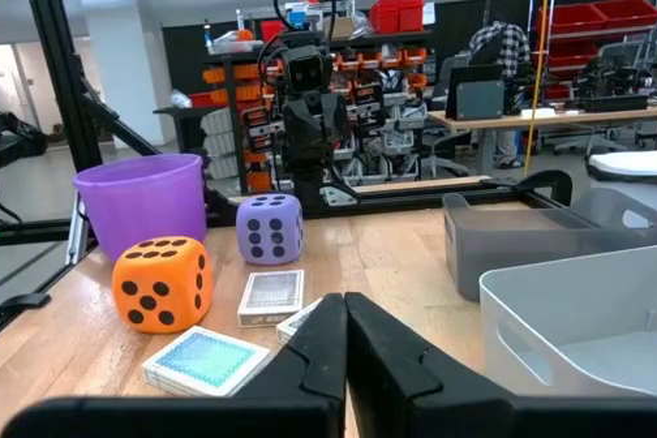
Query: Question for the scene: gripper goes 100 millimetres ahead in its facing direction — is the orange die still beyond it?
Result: Yes
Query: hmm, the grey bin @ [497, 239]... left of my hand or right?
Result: Right
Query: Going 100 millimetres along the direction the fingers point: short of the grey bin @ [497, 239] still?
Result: Yes
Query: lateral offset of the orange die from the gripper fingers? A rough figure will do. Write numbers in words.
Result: Left one hundred forty-eight millimetres
